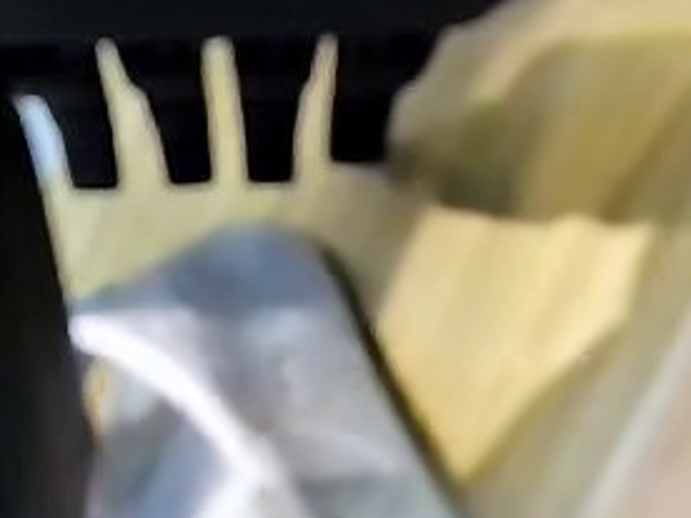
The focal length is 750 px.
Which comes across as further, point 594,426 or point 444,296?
point 444,296

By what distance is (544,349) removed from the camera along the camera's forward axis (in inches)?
4.64

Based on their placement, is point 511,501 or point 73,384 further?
point 511,501

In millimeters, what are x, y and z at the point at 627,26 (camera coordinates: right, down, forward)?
(43, -36, 119)

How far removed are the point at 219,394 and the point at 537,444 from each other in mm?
55

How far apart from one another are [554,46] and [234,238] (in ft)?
0.31

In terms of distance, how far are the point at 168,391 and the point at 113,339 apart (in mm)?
17

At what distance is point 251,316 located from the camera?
15.9 centimetres

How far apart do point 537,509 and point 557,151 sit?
0.05 metres

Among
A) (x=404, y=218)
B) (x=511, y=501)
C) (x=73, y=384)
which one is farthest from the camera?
(x=404, y=218)

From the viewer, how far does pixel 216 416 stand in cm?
13.2

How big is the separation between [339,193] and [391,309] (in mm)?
44

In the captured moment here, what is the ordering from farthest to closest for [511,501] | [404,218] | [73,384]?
1. [404,218]
2. [511,501]
3. [73,384]

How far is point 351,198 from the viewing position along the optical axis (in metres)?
0.18

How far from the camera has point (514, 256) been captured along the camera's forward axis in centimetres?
12.8

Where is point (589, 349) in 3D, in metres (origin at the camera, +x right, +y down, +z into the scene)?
(0.033, 0.012, 0.111)

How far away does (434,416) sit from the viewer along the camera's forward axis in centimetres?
13.4

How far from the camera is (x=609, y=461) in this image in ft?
0.34

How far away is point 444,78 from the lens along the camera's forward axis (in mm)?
163

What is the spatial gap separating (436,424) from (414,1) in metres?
0.08

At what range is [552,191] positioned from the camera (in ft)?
0.41

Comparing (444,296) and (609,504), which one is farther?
(444,296)

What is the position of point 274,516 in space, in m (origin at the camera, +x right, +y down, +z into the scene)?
(-0.012, 0.041, 0.124)
